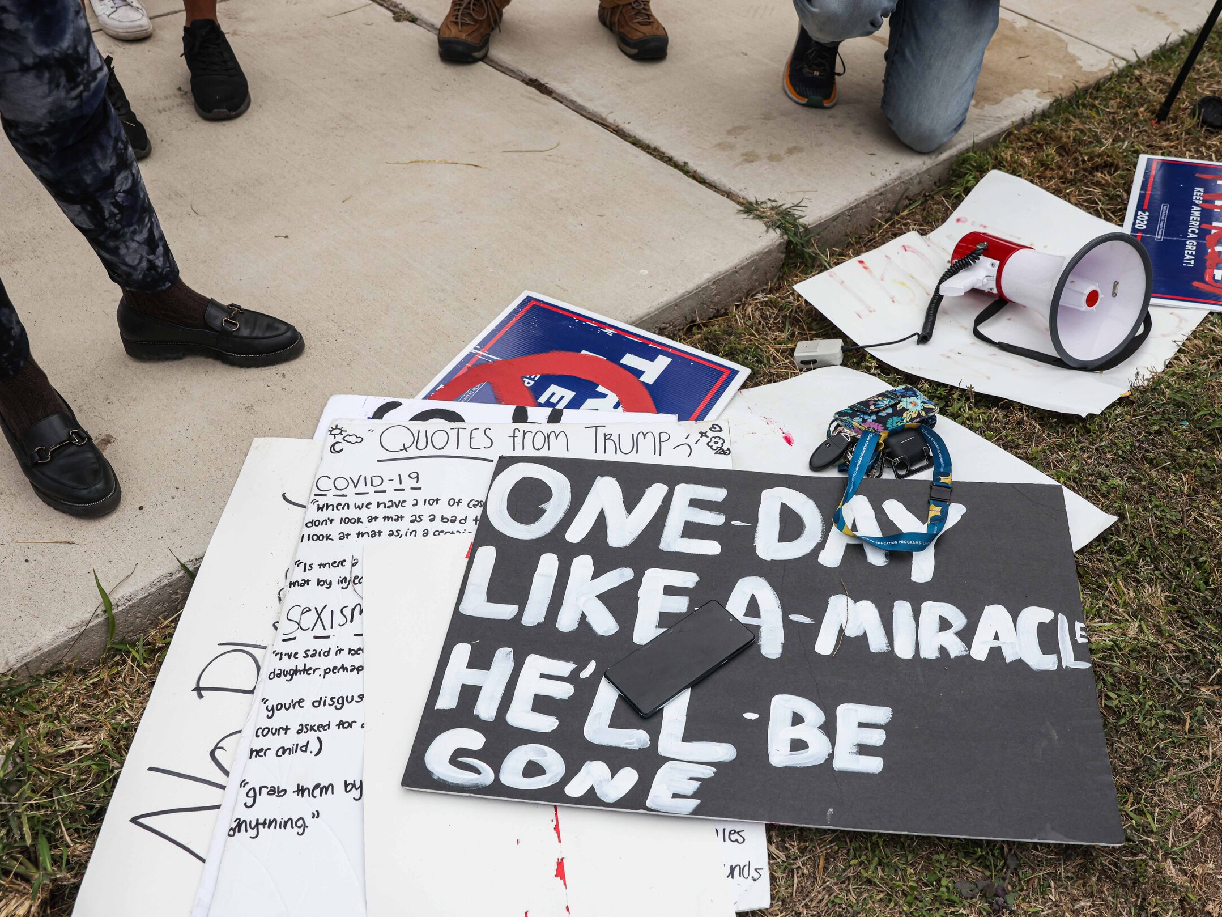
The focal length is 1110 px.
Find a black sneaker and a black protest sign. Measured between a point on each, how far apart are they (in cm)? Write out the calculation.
Black sneaker: pixel (126, 114), depth ≈ 174.8 cm
Black protest sign: pixel (811, 682), depth ≈ 119.8 cm
Offset in the image plane ≈ 132.1 cm
Depth offset = 174.8 - 119.8 = 55.0 cm
Distance = √(offset in the image plane² + depth offset²) = √(132.1² + 55.0²) = 143.1 cm
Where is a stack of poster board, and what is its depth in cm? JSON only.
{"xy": [575, 844], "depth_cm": 109.9}
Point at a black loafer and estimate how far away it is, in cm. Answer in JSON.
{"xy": [211, 337], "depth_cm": 143.7}
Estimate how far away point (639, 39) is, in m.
2.037
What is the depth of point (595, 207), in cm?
175.0
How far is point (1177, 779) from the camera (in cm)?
120.0
